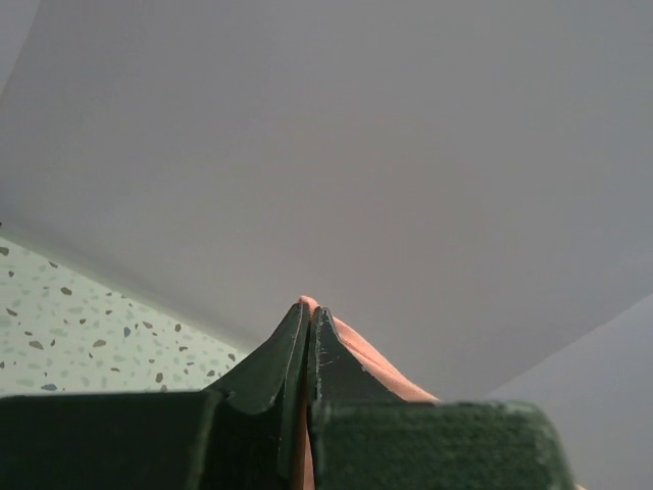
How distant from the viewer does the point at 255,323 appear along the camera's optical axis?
2.836ft

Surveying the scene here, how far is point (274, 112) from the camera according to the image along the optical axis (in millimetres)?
604

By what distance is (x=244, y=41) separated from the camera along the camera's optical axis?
0.55 meters

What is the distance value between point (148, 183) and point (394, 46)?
44.6 centimetres

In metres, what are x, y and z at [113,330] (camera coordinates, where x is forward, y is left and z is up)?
(0.701, 0.390, -0.146)

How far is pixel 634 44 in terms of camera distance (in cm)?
56.3

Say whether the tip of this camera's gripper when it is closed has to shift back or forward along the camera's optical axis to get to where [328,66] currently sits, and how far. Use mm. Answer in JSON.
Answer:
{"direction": "forward", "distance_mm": 421}

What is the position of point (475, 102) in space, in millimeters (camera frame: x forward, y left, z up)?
(604, -218, 222)

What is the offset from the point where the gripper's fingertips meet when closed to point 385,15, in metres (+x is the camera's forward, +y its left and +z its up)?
(0.387, -0.079, 0.340)

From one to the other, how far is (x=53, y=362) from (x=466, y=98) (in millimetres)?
748

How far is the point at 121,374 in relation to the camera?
26.00 inches

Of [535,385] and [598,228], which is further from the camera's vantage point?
[535,385]

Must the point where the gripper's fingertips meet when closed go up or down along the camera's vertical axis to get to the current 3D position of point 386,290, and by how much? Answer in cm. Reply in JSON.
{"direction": "down", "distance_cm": 6.2}

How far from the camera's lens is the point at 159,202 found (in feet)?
2.25

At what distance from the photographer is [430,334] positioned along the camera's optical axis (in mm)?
903

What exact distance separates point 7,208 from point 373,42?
0.67 meters

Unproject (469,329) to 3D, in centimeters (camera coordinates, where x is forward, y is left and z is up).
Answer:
(89.7, -30.9, -18.3)

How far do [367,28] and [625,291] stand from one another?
763mm

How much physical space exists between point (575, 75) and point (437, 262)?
1.252 ft

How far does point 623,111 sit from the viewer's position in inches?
24.32

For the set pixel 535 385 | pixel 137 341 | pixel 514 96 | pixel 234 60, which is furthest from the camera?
pixel 535 385

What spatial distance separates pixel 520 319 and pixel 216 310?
2.190 feet

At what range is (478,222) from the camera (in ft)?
2.39

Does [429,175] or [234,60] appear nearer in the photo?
[234,60]

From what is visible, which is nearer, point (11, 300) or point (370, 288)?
point (11, 300)

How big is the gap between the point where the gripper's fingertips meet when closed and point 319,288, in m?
0.67

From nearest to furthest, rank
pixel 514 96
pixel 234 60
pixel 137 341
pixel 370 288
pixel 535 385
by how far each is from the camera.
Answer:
pixel 234 60 < pixel 514 96 < pixel 137 341 < pixel 370 288 < pixel 535 385
